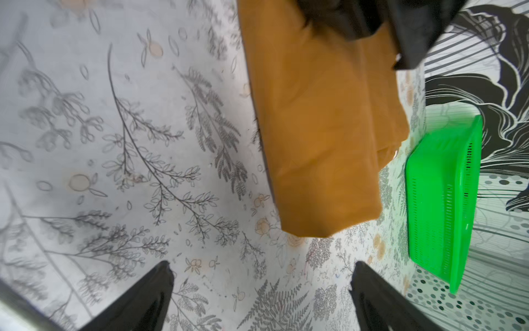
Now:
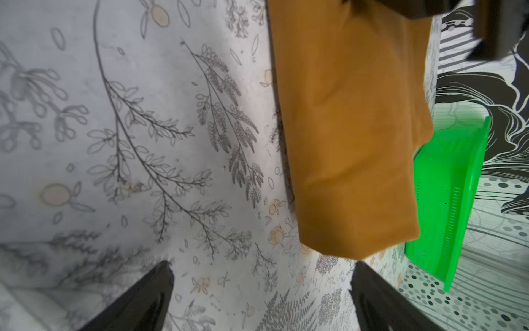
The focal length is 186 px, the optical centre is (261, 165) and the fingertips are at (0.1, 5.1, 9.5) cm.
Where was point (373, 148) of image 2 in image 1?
[331, 142]
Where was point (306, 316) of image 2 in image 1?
[299, 308]
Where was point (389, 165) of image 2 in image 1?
[347, 156]
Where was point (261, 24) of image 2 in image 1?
[238, 48]
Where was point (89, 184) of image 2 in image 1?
[103, 175]
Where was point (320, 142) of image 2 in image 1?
[287, 139]
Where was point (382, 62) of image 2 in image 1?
[338, 71]
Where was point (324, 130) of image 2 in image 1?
[289, 128]
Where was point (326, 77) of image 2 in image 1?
[289, 86]
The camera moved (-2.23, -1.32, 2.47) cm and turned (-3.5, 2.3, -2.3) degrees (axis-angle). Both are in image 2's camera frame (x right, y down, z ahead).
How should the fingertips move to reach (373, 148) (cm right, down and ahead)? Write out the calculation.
In image 1: (331, 142)
Lens distortion: small
With the camera's turn undone = (331, 142) rotated by (3.5, -2.3, 2.3) degrees = (324, 133)
Disparity in x = 324 − 373 = -49 px
Pixels from centre = 324 − 261 = 63 px
Depth = (focal length × move right − pixels from centre × move ahead) / disparity = (186 × (-2.23) − 63 × 2.47) / (-49) = (-414.78 − 155.61) / (-49) = -570.39 / (-49) = 11.6 cm
Right of the camera = (x − centre x) × depth / focal length = (373 − 261) × 11.6 / 186 = 7.0 cm
Down from the camera = (y − centre y) × depth / focal length = (148 − 165) × 11.6 / 186 = -1.1 cm
Offset = (right, down, depth) − fingertips = (7.0, -1.1, 11.6) − (0.1, 5.1, 9.5) = (6.9, -6.2, 2.1) cm
Would the fingertips close on that exact spot? no
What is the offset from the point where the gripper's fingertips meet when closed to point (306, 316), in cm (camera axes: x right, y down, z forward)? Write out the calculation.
In image 1: (299, 308)
Lens distortion: small
With the camera's turn undone = (299, 308) rotated by (3.5, -2.3, 2.3) degrees = (285, 291)
Disparity in y = 291 − 316 = -25 px
Pixels from centre = 291 − 165 = 126 px
Depth = (focal length × move down − pixels from centre × move ahead) / disparity = (186 × (-1.32) − 126 × 2.47) / (-25) = (-245.52 − 311.22) / (-25) = -556.74 / (-25) = 22.3 cm
Right of the camera ≈ 5.4 cm
Down from the camera ≈ 16.9 cm
Offset = (right, down, depth) − fingertips = (5.4, 16.9, 22.3) − (0.1, 5.1, 9.5) = (5.3, 11.8, 12.8) cm
Would the fingertips close on that exact spot? no
